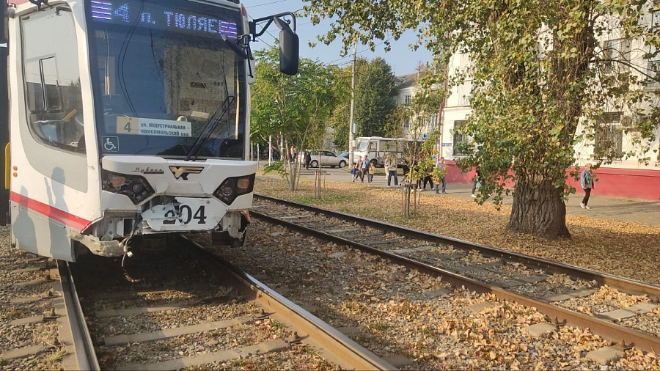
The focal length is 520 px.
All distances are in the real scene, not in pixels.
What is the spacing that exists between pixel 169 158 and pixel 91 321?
5.93ft

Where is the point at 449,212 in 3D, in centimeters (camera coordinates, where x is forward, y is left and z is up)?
(1459, -338, -77)

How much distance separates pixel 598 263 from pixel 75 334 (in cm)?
763

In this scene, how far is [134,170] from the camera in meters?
5.15

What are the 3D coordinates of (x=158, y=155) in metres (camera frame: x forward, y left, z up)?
(5.55, 1.84, 0.33)

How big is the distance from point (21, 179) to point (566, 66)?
8122 millimetres

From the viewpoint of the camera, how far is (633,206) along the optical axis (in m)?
17.5

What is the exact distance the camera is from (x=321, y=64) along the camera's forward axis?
63.7 ft

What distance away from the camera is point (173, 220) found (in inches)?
214

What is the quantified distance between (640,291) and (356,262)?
3721 millimetres

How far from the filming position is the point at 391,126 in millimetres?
30188

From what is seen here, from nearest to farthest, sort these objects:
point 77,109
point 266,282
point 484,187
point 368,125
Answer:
point 77,109 → point 266,282 → point 484,187 → point 368,125

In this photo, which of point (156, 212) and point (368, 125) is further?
point (368, 125)

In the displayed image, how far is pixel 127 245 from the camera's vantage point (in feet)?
17.6

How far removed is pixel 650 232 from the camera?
12211mm

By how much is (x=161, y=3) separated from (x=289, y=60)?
5.03 ft

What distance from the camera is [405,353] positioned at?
4473 mm

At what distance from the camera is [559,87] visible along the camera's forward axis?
26.6 feet

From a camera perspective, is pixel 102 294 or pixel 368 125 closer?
pixel 102 294

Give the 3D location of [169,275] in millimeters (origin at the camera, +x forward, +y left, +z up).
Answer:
(6766, 2102, -1173)

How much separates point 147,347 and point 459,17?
681 centimetres

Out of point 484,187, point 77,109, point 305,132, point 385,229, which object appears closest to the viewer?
point 77,109

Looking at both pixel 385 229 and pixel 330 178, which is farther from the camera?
pixel 330 178
